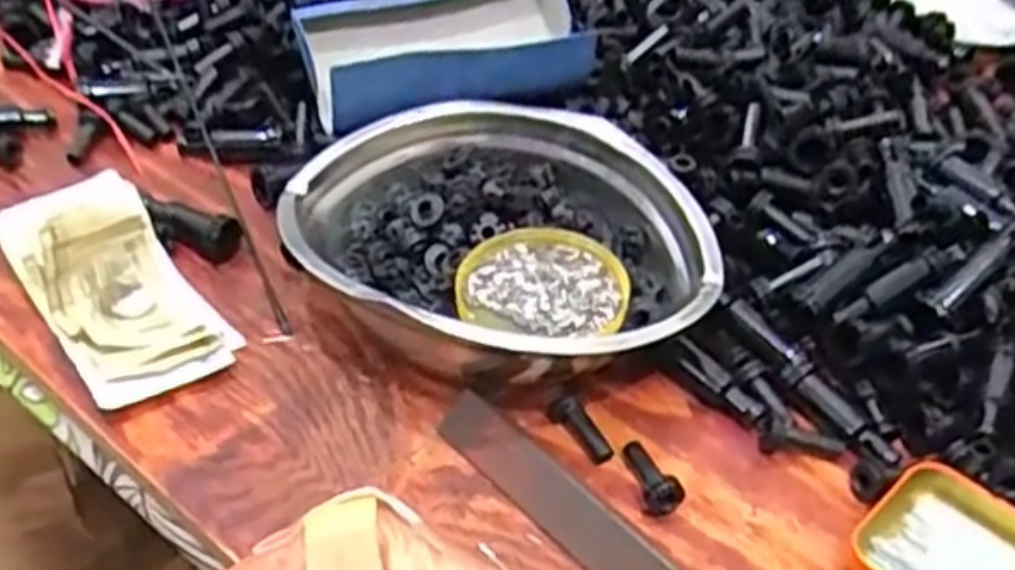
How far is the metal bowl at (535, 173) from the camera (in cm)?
55.9
